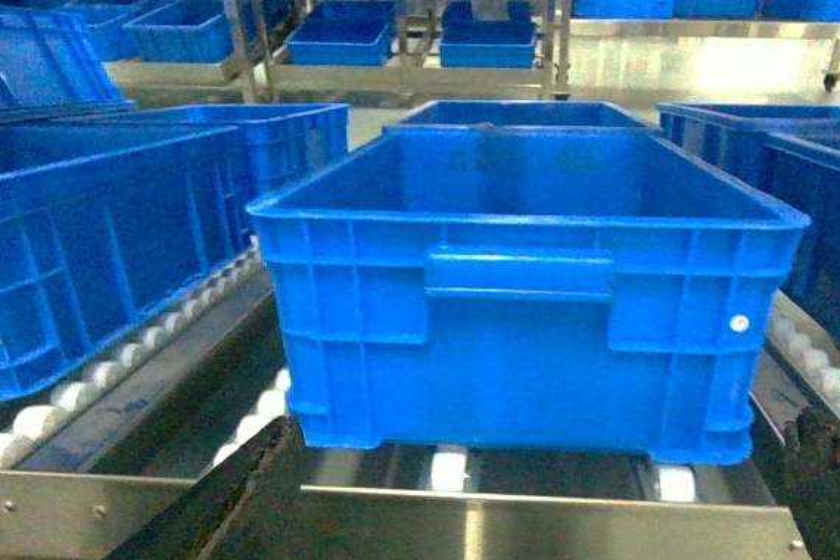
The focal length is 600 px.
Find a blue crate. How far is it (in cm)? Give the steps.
Pixel: (506, 288)
Endpoints: (274, 280), (769, 301)
Span in pixels = sqrt((769 - 274)^2 + (301 - 280)^2) = 495 px
Actual span: about 28.5 cm
Distance from the camera = focal length * actual span / span in pixels = 600 * 28.5 / 495 = 34.5 cm
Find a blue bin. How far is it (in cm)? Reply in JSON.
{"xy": [725, 136], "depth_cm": 78.7}
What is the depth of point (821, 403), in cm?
48.5
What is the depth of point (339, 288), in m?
0.341
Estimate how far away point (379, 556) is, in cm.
34.8
